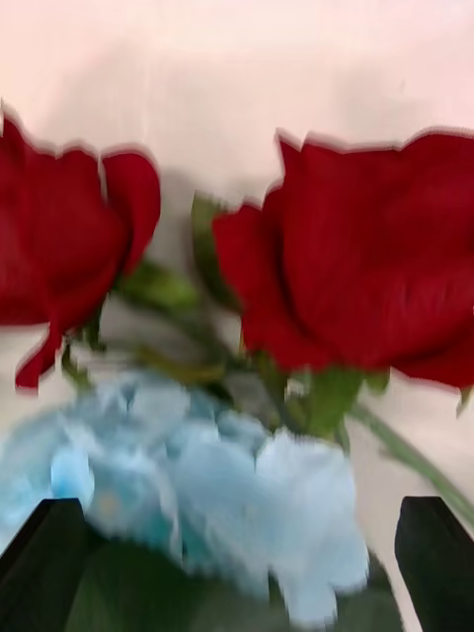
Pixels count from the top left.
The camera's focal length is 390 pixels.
* **the spot at pixel [365, 427] / the spot at pixel [68, 138] distance (inches):** 7.1
* **the spot at pixel [25, 56] distance from viewpoint (inches):** 6.5
* **the spot at pixel [417, 388] depth from viewpoint (inches):** 6.2
* **measured depth of the spot at pixel [134, 1] (inches):** 5.8
* **the spot at pixel [68, 138] depth (from camera) (inches):** 6.7
* **measured distance the spot at pixel [25, 56] to the spot at pixel [417, 388] (inches):** 8.5
* **sensor-to-spot at pixel [390, 470] distance (inches):** 6.7
* **Euclidean the spot at pixel [375, 429]–the spot at pixel [134, 1] (inches):** 7.8
